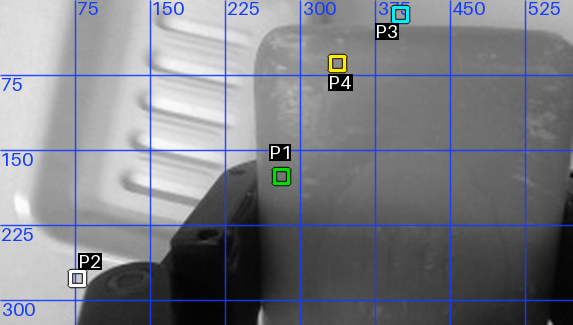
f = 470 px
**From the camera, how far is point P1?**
0.067 meters

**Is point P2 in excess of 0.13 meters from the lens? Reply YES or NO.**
YES

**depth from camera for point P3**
0.202 meters

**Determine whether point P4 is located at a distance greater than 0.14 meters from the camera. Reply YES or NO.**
NO

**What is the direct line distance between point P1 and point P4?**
0.017 meters

